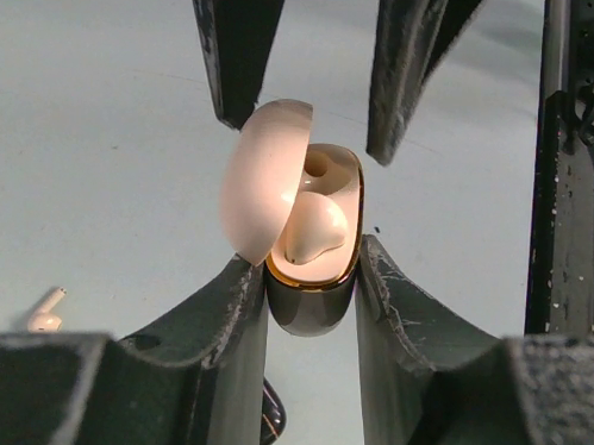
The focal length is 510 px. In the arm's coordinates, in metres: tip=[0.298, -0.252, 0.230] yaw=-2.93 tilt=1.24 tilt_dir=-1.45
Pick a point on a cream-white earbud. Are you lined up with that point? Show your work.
Cream-white earbud: at (317, 223)
Going straight down, the gripper lands at: (317, 248)
Error right in the image: about -0.009 m
Error up in the image: about -0.002 m
Image right, in the arm's axes = (cos(yaw), sin(yaw)) = (cos(-2.93), sin(-2.93)) = (-0.978, -0.210)
Image up, in the arm's axes = (-sin(yaw), cos(yaw)) = (0.210, -0.978)
Move = error right * image right + error up * image up = -0.009 * (-0.978, -0.210) + (-0.002) * (0.210, -0.978) = (0.008, 0.004) m
Goal = tip + move = (0.298, -0.252) + (0.008, 0.004) = (0.306, -0.248) m
Length of the move = sqrt(0.008^2 + 0.004^2) = 0.009 m
Lined up (within 0.02 m)? 0.009 < 0.02, so yes
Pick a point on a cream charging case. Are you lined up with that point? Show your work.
Cream charging case: at (292, 188)
Going straight down, the gripper lands at: (317, 248)
Error right in the image: about -0.016 m
Error up in the image: about 0.003 m
Image right, in the arm's axes = (cos(yaw), sin(yaw)) = (cos(-2.93), sin(-2.93)) = (-0.978, -0.210)
Image up, in the arm's axes = (-sin(yaw), cos(yaw)) = (0.210, -0.978)
Move = error right * image right + error up * image up = -0.016 * (-0.978, -0.210) + 0.003 * (0.210, -0.978) = (0.016, 0.000) m
Goal = tip + move = (0.298, -0.252) + (0.016, 0.000) = (0.314, -0.252) m
Length of the move = sqrt(0.016^2 + 0.000^2) = 0.016 m
Lined up (within 0.02 m)? 0.016 < 0.02, so yes
